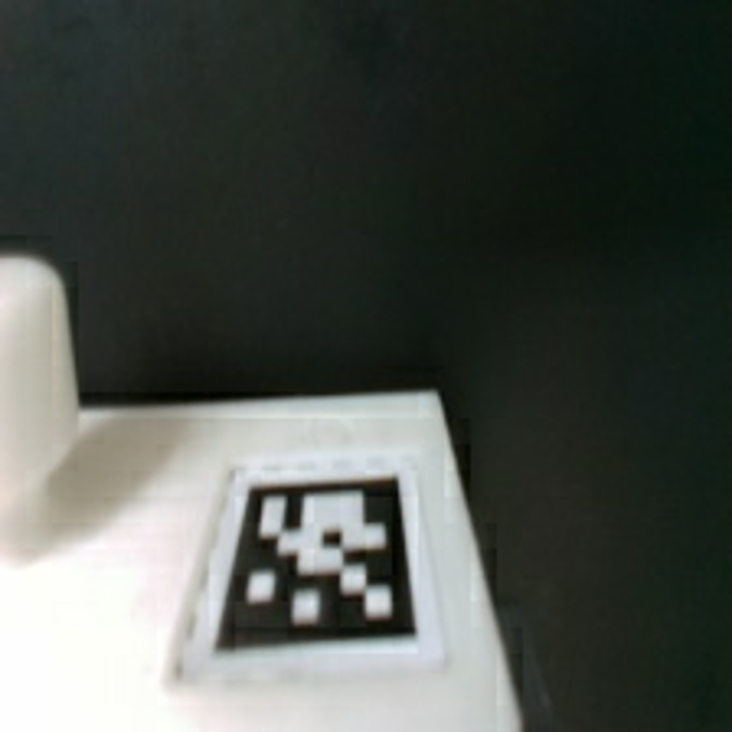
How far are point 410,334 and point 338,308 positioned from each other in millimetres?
13

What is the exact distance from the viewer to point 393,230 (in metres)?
0.088

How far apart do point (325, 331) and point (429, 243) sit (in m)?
0.020

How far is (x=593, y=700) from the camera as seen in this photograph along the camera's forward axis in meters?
0.110

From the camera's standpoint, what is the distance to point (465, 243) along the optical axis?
9.0 centimetres

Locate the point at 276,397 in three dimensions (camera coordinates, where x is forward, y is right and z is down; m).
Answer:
(0.092, -0.017, 0.004)

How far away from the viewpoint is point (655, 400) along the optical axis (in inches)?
3.86

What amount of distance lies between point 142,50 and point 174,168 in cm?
1.1

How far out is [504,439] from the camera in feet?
0.318

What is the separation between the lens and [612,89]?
3.42 inches

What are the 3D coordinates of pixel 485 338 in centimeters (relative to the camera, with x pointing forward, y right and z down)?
(9.3, 2.1, -0.2)

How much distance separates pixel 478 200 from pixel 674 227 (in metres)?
0.036

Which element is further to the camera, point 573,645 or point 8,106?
point 573,645

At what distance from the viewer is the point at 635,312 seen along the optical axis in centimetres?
9.4

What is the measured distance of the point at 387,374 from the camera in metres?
0.093

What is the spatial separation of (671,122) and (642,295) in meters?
0.017

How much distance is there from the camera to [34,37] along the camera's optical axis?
0.257 ft

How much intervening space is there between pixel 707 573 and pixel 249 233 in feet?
0.324

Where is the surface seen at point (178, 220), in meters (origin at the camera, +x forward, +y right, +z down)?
(0.085, -0.032, -0.013)
